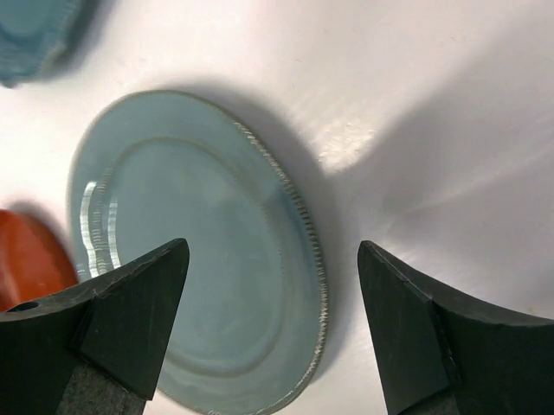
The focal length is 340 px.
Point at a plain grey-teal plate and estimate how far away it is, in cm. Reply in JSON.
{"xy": [168, 169], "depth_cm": 23.0}
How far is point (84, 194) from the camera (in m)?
0.277
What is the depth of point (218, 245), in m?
0.223
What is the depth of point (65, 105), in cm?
27.2
